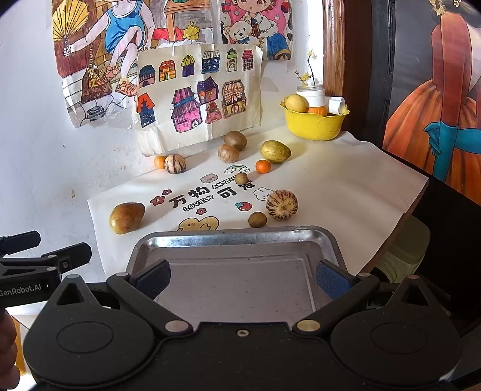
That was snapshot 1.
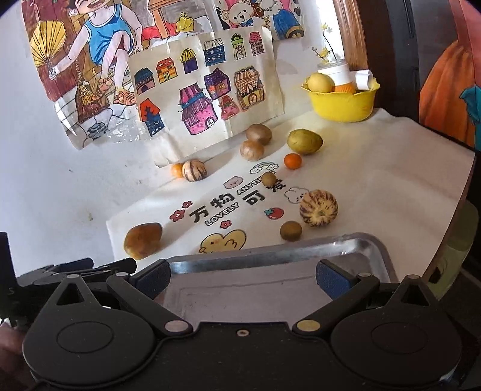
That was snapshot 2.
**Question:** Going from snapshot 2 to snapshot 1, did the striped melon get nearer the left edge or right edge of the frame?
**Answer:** Right edge

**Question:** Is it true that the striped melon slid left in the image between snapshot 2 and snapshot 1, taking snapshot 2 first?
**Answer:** No

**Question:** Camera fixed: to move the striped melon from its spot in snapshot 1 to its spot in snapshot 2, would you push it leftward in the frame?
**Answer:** Yes

